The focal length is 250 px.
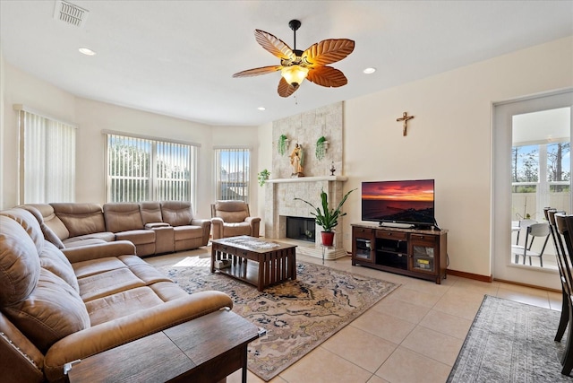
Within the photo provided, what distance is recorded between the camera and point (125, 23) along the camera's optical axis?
8.63 feet

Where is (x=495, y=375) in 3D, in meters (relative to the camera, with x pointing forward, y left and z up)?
(1.66, -1.37, -1.20)

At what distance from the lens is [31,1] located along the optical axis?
2.31m

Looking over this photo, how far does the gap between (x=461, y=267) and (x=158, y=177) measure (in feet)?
19.7

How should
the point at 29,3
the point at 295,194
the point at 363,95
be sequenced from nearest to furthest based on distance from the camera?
the point at 29,3 → the point at 363,95 → the point at 295,194

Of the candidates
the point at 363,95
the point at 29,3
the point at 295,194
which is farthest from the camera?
the point at 295,194

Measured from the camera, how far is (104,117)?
504cm

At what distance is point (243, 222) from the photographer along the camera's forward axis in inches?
223

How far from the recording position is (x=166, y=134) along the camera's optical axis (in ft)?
19.3

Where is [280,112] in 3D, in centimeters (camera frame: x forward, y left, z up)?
(562, 13, 175)

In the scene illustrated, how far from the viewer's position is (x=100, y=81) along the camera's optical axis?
4.03 m

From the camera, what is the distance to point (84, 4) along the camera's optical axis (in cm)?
237

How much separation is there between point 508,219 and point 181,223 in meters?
5.55

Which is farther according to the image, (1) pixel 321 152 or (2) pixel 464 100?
(1) pixel 321 152

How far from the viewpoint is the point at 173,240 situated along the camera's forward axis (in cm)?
473

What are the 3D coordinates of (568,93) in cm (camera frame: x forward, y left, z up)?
(299, -333, 115)

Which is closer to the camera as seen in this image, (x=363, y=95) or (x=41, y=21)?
(x=41, y=21)

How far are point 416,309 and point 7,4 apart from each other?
4886mm

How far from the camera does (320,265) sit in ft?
13.4

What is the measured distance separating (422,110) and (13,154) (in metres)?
6.04

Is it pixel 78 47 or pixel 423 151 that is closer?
pixel 78 47

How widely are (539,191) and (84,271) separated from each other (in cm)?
508

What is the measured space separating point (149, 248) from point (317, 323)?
11.4 feet
